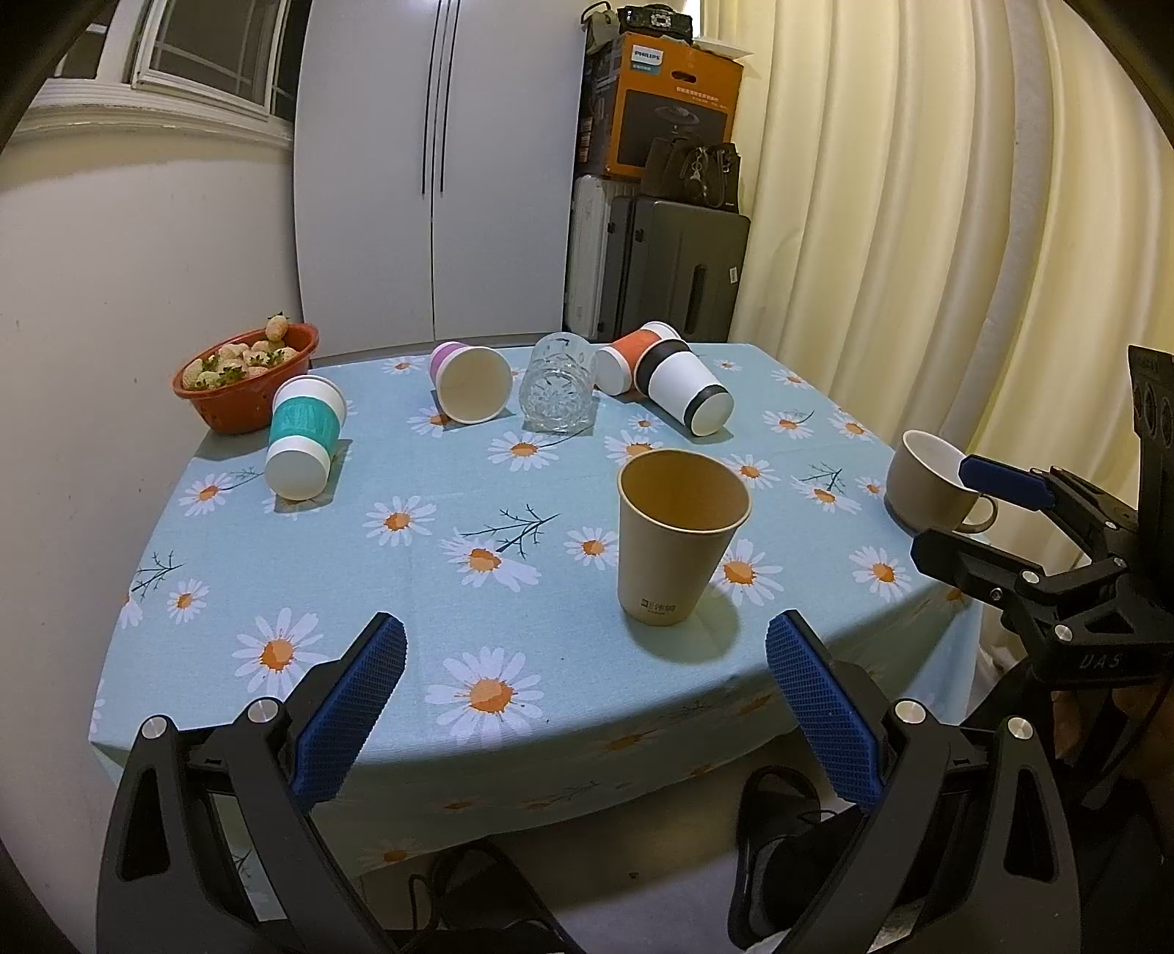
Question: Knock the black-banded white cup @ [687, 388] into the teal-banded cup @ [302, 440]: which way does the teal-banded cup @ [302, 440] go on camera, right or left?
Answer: left

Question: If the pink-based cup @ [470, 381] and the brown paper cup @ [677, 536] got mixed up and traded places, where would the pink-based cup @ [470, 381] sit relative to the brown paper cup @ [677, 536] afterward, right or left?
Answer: right

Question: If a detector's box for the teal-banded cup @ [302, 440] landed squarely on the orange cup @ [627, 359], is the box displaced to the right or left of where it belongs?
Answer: right

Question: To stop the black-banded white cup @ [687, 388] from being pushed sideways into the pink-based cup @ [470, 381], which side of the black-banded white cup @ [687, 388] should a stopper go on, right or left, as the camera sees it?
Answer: left

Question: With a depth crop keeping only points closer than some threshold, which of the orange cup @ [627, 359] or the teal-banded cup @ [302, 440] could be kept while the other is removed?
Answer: the teal-banded cup

